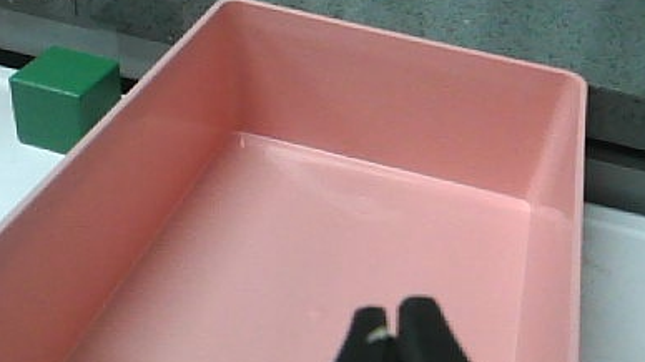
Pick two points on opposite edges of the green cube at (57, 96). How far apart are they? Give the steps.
Physical size ≈ 7.2 cm
Edge pixels: (18, 135), (97, 57)
Size in the image = √((97 - 18)² + (135 - 57)²) = 111 px
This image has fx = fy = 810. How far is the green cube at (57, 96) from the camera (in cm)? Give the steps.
Depth = focal length × physical size / size in the image = 810 × 7.2 / 111 = 52.5 cm
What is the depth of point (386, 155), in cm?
55.7
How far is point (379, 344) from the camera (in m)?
0.10
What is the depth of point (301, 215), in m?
0.51
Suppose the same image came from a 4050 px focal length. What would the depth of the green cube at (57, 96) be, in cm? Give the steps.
Depth = focal length × physical size / size in the image = 4050 × 7.2 / 111 = 262.7 cm
